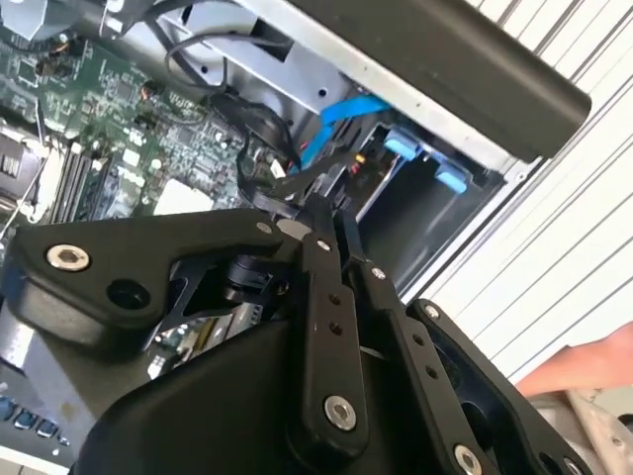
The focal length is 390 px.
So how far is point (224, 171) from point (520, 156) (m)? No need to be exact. Around 0.25 m.
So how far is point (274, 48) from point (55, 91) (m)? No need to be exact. Around 0.22 m.
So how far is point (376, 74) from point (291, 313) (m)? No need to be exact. Around 0.12 m.
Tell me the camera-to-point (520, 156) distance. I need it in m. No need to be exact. Depth: 0.18 m.
